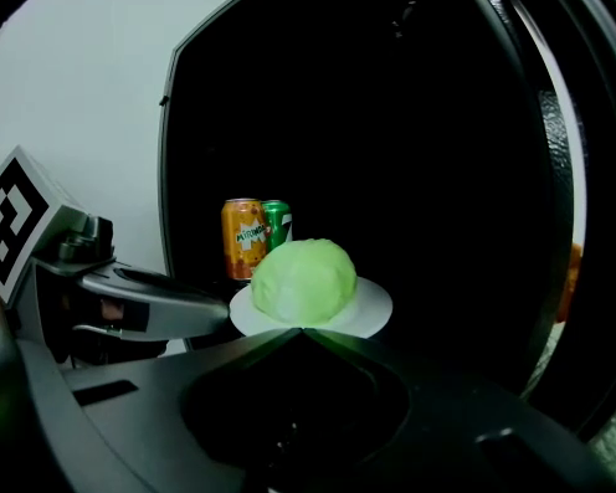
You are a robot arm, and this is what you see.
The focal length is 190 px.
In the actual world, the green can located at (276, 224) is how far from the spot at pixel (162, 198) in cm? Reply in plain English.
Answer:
That's roughly 15.3 cm.
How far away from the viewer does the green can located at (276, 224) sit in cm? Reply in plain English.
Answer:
Maybe 26.4 cm.
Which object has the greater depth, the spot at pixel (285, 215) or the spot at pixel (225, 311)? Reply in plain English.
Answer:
The spot at pixel (285, 215) is the farther one.
